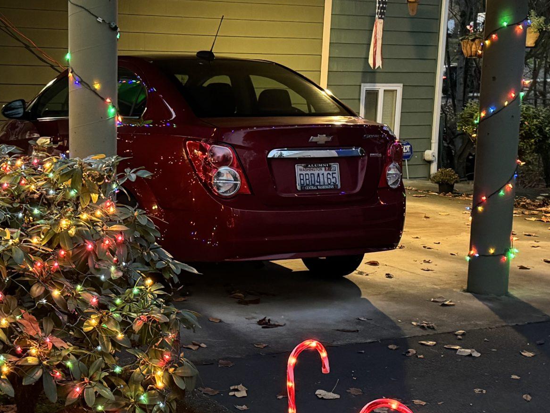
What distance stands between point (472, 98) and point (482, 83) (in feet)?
46.7

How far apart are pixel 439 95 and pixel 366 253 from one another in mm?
7665

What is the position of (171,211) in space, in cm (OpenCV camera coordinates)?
(-70, 3, 660)

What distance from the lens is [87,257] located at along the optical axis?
3889 millimetres

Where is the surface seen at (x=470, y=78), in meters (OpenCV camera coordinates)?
(4.43, -2.93, 23.34)

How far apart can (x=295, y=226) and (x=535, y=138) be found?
8.02 meters

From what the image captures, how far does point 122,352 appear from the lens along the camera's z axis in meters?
3.92

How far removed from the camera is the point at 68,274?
4.09 metres

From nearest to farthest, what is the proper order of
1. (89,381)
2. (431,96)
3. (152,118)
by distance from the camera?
(89,381) → (152,118) → (431,96)

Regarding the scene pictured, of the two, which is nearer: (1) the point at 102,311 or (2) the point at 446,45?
(1) the point at 102,311

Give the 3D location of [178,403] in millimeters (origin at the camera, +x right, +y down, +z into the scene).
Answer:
(-435, 888, 4367)

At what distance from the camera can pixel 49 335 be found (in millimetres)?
3628

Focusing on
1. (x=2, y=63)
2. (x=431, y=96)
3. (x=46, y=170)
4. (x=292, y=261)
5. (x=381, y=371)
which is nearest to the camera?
(x=46, y=170)

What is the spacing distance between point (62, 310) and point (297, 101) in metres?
4.09

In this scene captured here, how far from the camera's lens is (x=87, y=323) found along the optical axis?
366cm

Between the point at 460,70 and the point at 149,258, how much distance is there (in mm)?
17722

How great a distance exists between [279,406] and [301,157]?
224 centimetres

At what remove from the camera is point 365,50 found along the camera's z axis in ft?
46.0

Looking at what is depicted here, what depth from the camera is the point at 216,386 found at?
5.04m

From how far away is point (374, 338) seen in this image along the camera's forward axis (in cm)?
611

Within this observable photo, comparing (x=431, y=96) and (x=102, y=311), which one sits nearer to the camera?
(x=102, y=311)

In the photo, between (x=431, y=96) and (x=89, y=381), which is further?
(x=431, y=96)

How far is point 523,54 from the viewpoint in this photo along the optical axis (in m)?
7.36
